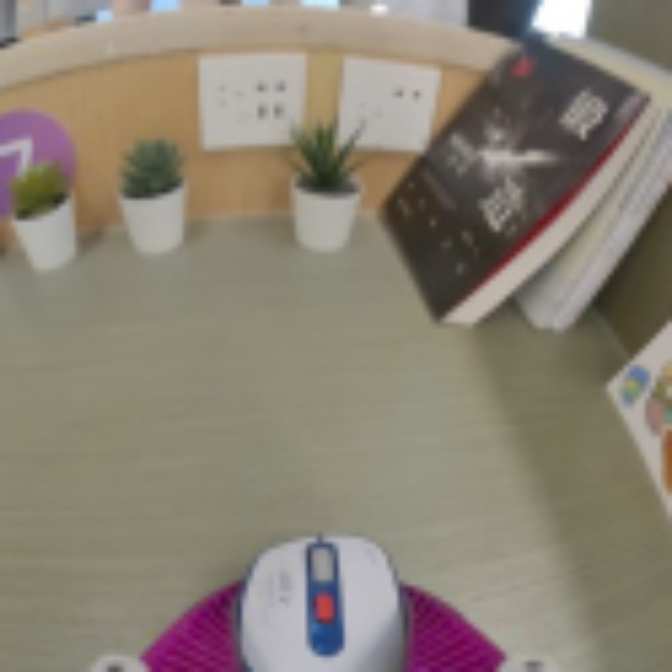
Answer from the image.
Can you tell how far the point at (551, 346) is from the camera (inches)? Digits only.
14.0
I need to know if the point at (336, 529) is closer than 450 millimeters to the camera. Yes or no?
Yes
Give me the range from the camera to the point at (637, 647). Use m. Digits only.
0.181
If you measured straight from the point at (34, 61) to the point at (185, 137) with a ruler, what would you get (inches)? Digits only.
6.5
